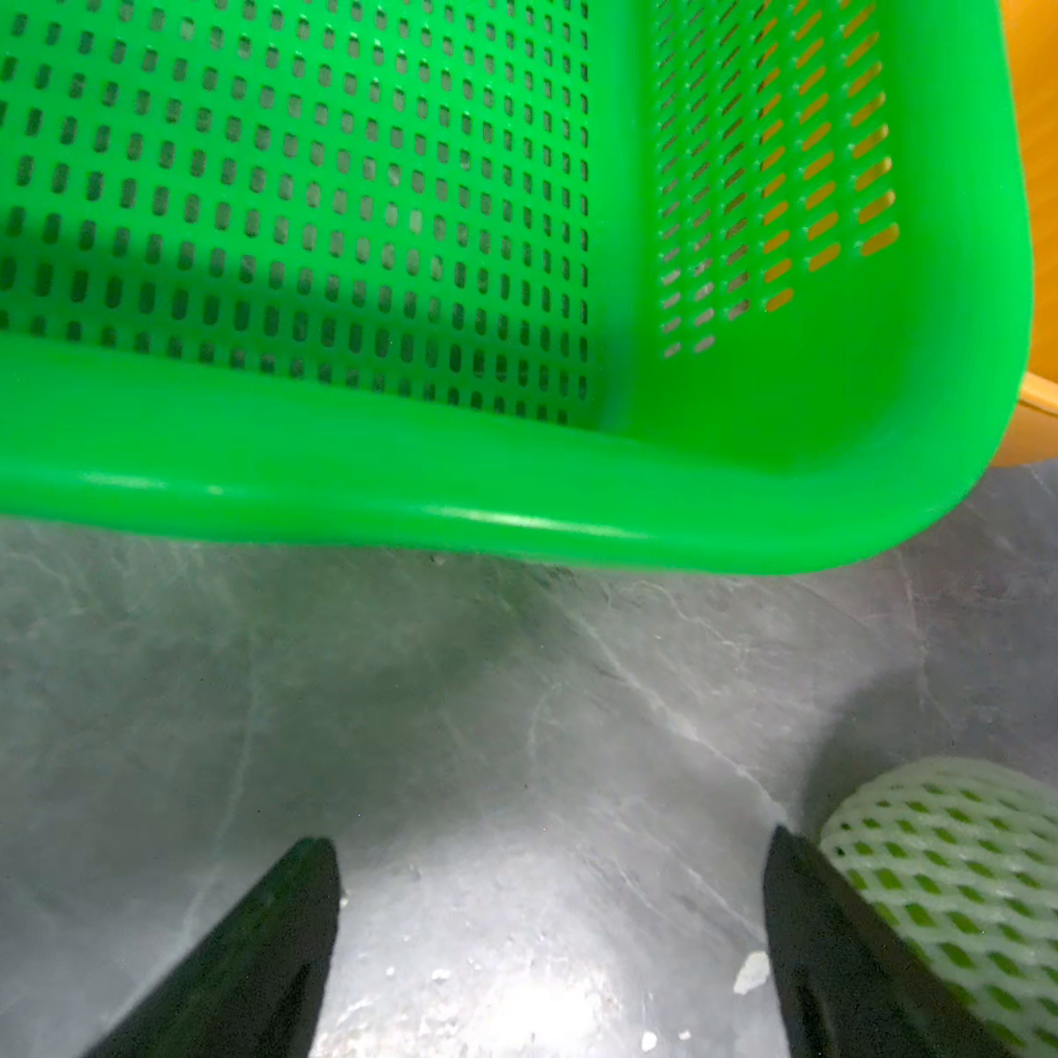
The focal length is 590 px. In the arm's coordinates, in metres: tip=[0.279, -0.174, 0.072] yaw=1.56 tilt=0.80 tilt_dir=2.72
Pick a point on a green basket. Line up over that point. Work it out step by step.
Green basket: at (130, 236)
Going straight down, the gripper lands at: (476, 805)
Gap right in the image: about -0.089 m
Gap up in the image: about 0.123 m
Image right, in the arm's axes = (cos(yaw), sin(yaw)) = (cos(1.56), sin(1.56)) = (0.011, 1.000)
Image up, in the arm's axes = (-sin(yaw), cos(yaw)) = (-1.000, 0.011)
Move = gap right * image right + gap up * image up = -0.089 * (0.011, 1.000) + 0.123 * (-1.000, 0.011) = (-0.124, -0.088) m
Target = tip + move = (0.279, -0.174) + (-0.124, -0.088) = (0.155, -0.262) m
Distance to move = sqrt((-0.124)^2 + (-0.088)^2) = 0.152 m
Lined up before moving (within 0.02 m)? 0.152 >= 0.02, so no
